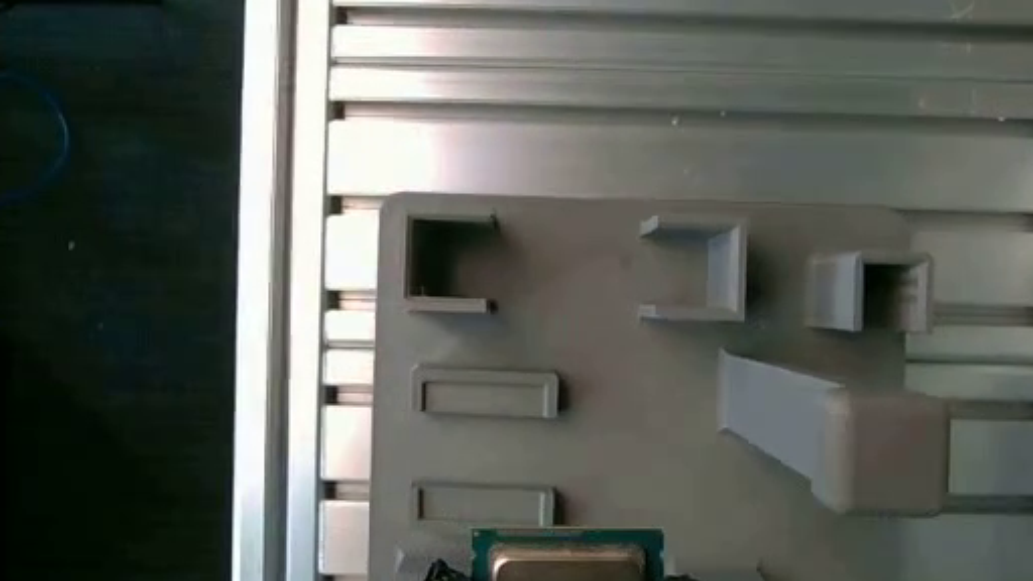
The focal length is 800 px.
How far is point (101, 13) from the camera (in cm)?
119.6
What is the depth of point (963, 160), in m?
0.334
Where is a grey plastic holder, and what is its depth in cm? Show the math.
Pixel: (870, 448)
Edge pixels: (817, 496), (841, 384)
Size in the image = √((841 - 817)² + (496 - 384)²) = 115 px
True size ≈ 2.9 cm
Depth = focal length × true size / size in the image = 800 × 2.9 / 115 = 20.2 cm
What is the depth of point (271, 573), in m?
0.338
